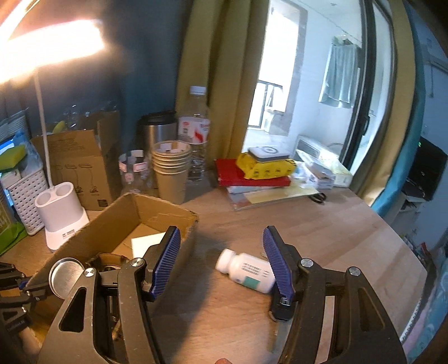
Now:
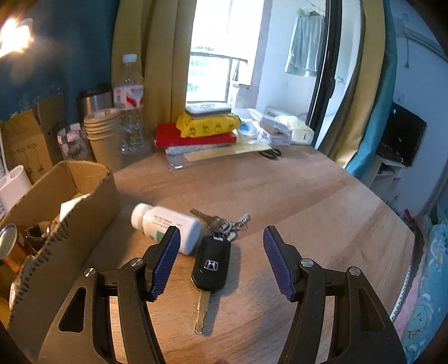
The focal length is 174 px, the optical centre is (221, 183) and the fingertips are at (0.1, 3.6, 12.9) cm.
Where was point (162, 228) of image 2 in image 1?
[252, 274]
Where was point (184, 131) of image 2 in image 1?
[248, 173]
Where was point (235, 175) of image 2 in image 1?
[292, 220]
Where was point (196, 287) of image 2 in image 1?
[273, 318]
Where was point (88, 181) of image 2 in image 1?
[160, 218]
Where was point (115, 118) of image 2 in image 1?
[188, 156]
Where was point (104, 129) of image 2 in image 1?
[176, 165]
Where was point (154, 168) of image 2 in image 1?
[218, 207]
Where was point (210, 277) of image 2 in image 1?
[285, 310]
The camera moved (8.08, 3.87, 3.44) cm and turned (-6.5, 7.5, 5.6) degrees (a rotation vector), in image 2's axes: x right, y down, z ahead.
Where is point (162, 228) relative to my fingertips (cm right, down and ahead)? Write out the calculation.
Match in image 1: (252, 274)
Lens distortion: too large to triangulate
Depth ≈ 16.6 cm
Right of the camera ≈ -6.0 cm
Down from the camera ≈ 4.6 cm
From the fingertips = (right, down, depth) - fingertips = (-6.0, 4.6, 16.6) - (0.1, 3.6, 12.9) = (-6.1, 1.0, 3.7) cm
Between the fingers? no
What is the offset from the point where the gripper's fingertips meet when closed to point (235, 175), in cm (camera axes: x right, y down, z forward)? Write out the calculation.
Match in image 1: (292, 220)
Lens distortion: too large to triangulate
Depth ≈ 32.0 cm
Right of the camera = (x - centre x) * depth / focal length = (235 - 221) * 32.0 / 174 = 2.6 cm
Down from the camera = (y - centre y) * depth / focal length = (175 - 183) * 32.0 / 174 = -1.5 cm
From the fingertips = (right, down, depth) - fingertips = (2.6, -1.5, 32.0) - (0.1, 3.6, 12.9) = (2.5, -5.1, 19.1) cm
Between the fingers? no
